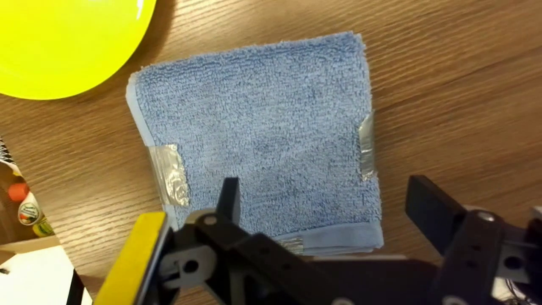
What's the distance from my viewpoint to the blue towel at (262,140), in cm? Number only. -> 23.0
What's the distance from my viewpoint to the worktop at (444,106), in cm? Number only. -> 24.5
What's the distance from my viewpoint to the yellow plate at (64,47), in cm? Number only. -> 23.5
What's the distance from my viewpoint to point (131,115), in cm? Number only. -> 25.1
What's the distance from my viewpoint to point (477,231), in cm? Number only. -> 10.3
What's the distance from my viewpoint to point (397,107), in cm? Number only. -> 24.6
